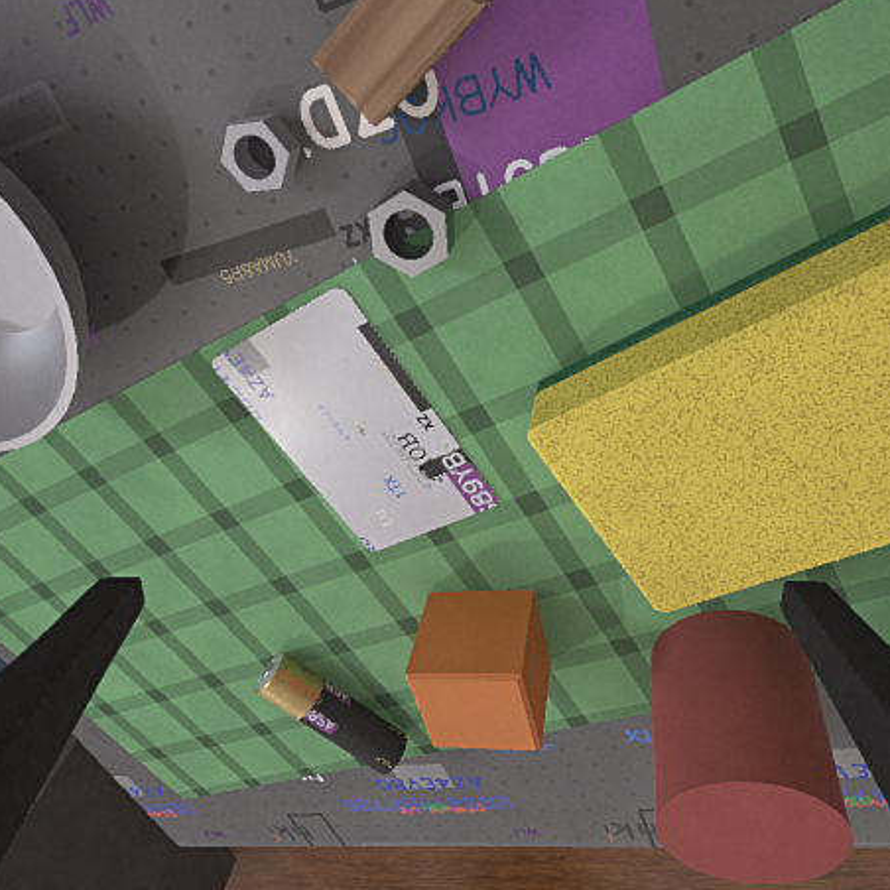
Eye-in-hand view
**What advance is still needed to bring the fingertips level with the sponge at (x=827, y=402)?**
Something like 6.8 centimetres.

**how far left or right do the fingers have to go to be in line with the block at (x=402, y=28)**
It's 1.3 centimetres left.

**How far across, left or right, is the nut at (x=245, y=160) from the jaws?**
Estimate: 5.5 centimetres left.

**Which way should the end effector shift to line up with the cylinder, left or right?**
The cylinder? right.

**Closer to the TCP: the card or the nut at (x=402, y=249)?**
The nearer one: the nut.

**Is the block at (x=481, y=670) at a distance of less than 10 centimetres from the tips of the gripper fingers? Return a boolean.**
false

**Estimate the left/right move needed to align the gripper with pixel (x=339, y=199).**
About 3.2 centimetres left.

